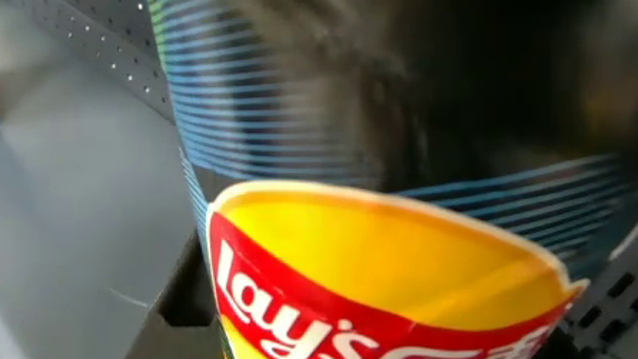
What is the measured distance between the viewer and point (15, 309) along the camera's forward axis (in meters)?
0.26

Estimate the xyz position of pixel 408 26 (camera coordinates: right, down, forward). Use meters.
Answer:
(0.007, -0.013, 0.040)

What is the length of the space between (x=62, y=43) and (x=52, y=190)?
0.614 feet

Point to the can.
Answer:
[388, 316]

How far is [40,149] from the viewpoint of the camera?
1.115 feet

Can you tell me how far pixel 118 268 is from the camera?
27.7cm

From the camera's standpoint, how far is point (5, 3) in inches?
19.14

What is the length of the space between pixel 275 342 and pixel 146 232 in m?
0.26

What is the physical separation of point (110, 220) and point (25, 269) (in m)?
0.06

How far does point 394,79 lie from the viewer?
4.2cm

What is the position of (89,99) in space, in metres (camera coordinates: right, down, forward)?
(-0.188, -0.066, 0.377)

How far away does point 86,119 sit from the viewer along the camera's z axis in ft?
1.19

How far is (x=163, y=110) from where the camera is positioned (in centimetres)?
36.1

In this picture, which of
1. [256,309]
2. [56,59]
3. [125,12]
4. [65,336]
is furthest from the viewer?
[56,59]

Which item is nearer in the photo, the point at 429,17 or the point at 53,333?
the point at 429,17

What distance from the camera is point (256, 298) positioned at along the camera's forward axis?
59mm

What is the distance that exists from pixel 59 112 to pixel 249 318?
0.37m

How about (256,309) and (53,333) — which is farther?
(53,333)
